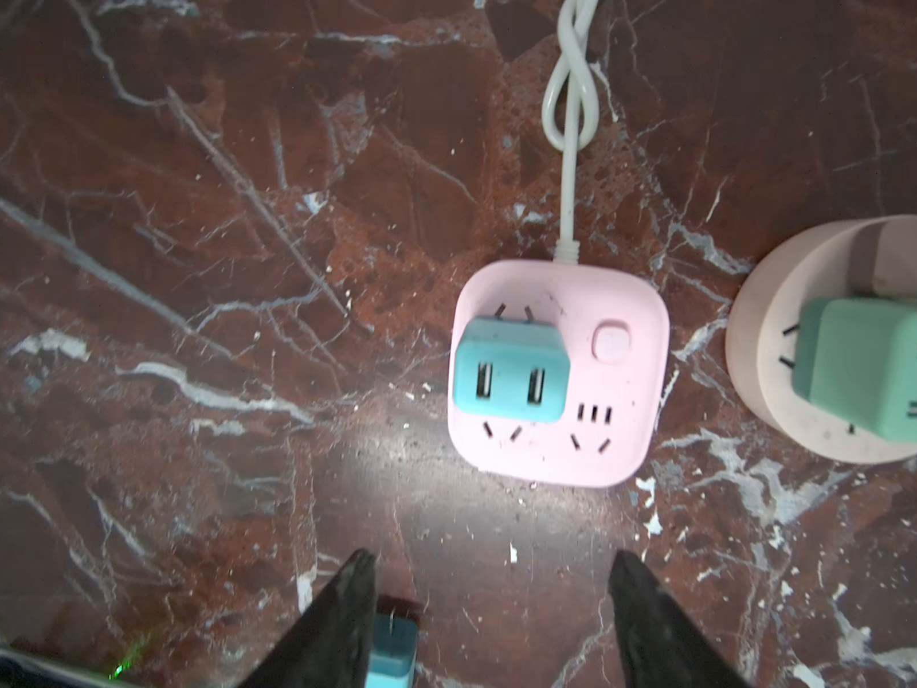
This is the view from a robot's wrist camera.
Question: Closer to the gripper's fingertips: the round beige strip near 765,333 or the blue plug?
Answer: The blue plug

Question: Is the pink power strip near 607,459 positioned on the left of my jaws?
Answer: No

